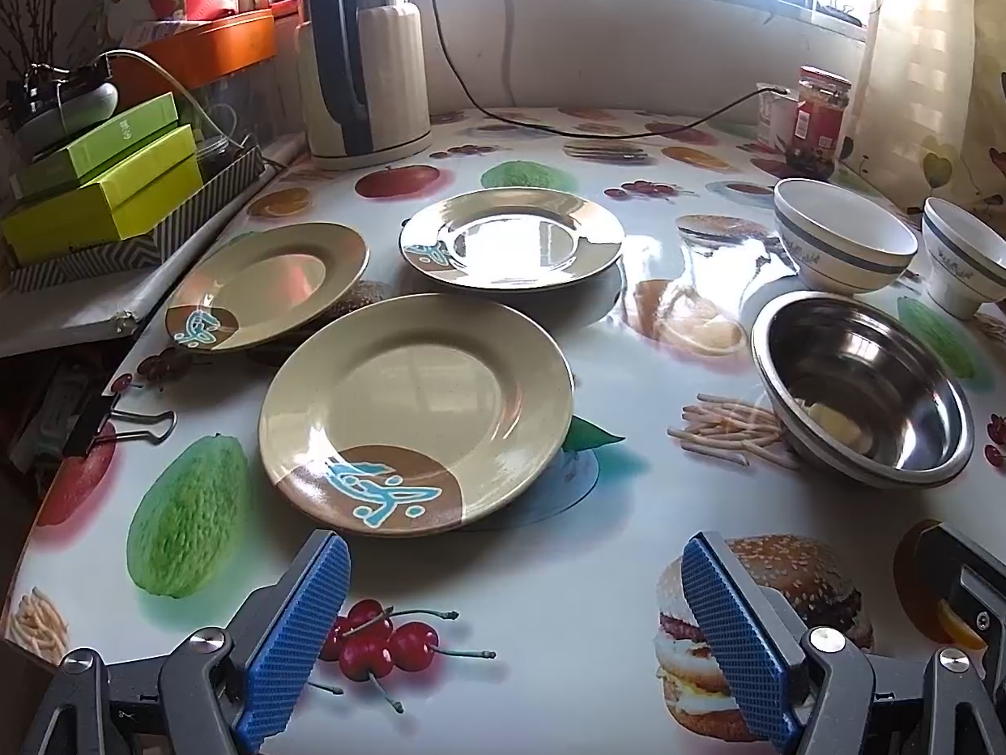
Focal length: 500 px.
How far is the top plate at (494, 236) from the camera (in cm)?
33.0
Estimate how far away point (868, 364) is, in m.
0.227
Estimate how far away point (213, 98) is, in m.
0.456
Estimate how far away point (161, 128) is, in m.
0.375
